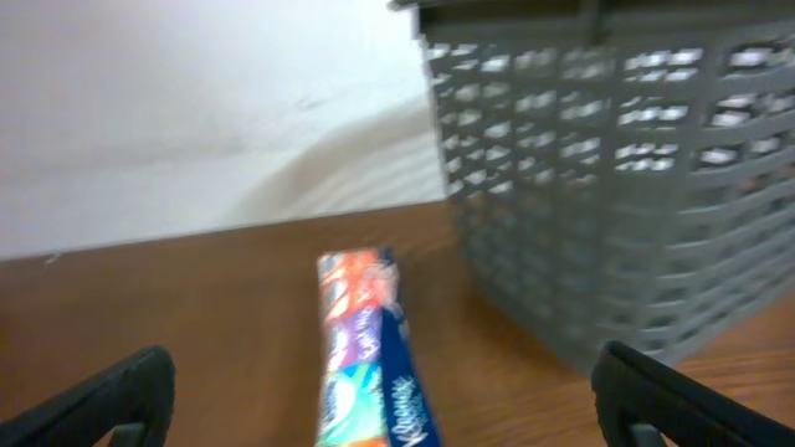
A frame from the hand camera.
Input: If I want the fingers aimed exactly at the long Kleenex tissue pack at x=374, y=404, how do I shift them without going forward? Answer in a sentence.
Output: The planar move that aligns the end effector with the long Kleenex tissue pack at x=374, y=404 is 1.4 cm left and 13.1 cm down.
Input: Please report the distance between the lens and the long Kleenex tissue pack at x=374, y=404. Answer in a sentence.
Output: The camera is separated from the long Kleenex tissue pack at x=374, y=404 by 24.2 cm.
